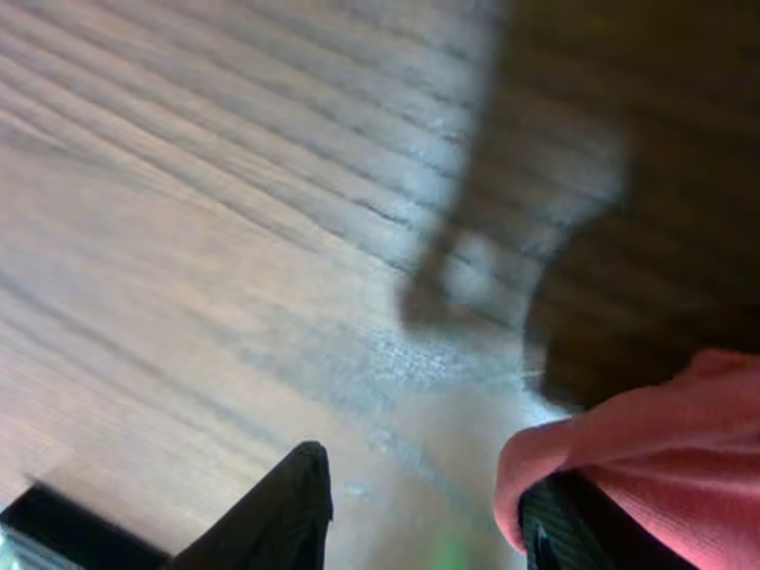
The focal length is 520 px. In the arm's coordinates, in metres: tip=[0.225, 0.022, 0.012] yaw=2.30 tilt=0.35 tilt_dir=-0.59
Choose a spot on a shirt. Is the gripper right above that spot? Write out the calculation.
Shirt: pixel (752, 444)
Where the gripper would land: (458, 377)
Gap right in the picture: about 0.055 m
Gap up in the picture: about 0.012 m (measured parallel to the ground, though from here the point appears below the landing spot)
Picture right, in the arm's axes = (cos(yaw), sin(yaw)) = (cos(2.30), sin(2.30)) = (-0.666, 0.746)
Picture up, in the arm's axes = (-sin(yaw), cos(yaw)) = (-0.746, -0.666)
Move = gap right * picture right + gap up * picture up = 0.055 * (-0.666, 0.746) + 0.012 * (-0.746, -0.666) = (-0.046, 0.033) m
New position = tip + move = (0.225, 0.022) + (-0.046, 0.033) = (0.179, 0.055) m
Length of the move = sqrt((-0.046)^2 + 0.033^2) = 0.057 m
Lined up (within 0.02 m)? 0.057 >= 0.02, so no
